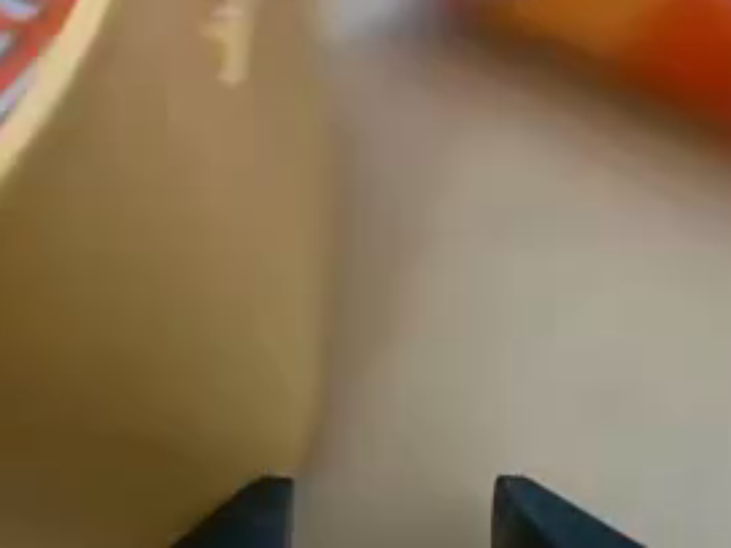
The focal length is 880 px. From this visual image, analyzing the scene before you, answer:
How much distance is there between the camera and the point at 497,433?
0.118 m

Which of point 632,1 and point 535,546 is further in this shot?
point 632,1

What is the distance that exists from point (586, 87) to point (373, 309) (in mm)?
53

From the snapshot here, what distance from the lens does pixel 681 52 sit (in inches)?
5.37

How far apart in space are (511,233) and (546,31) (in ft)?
0.119

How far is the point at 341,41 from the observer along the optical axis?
0.576ft

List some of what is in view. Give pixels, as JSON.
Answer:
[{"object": "yellow bin", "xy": [109, 268]}]

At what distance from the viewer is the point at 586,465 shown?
0.112 m

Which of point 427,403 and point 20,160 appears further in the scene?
point 427,403

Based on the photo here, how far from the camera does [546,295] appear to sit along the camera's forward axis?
12.9 centimetres

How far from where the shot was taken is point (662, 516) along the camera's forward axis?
0.106 metres

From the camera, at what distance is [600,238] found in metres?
0.133

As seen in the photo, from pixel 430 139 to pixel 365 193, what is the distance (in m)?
0.015

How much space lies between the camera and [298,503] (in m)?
0.120

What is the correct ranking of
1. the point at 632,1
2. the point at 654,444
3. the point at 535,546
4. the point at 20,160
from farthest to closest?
the point at 632,1 → the point at 654,444 → the point at 535,546 → the point at 20,160

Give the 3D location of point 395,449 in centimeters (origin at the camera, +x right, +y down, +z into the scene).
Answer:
(0.4, 2.5, 12.1)

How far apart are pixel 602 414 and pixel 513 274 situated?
2.7 cm

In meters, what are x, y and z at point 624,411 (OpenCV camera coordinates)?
(0.034, 0.018, 0.115)
